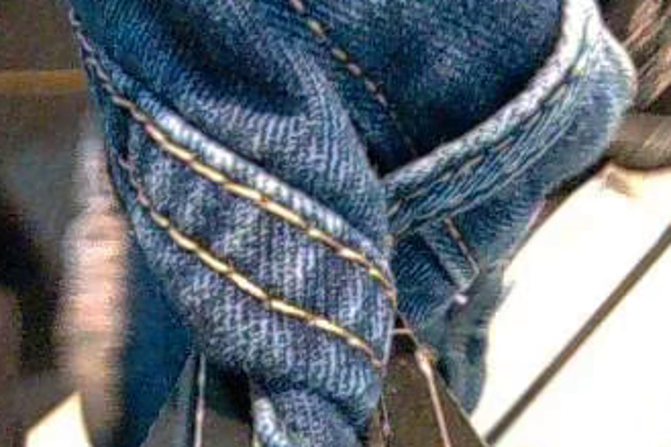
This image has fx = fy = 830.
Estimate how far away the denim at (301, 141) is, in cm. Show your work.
True size ≈ 5.6 cm
Endpoints: (120, 197), (615, 45)
Size in pixels = sqrt((615 - 120)^2 + (197 - 45)^2) = 518 px
Depth = focal length * true size / size in pixels = 830 * 5.6 / 518 = 9.0 cm
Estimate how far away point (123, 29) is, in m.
0.08
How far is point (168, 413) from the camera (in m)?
0.08
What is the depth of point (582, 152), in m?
0.09
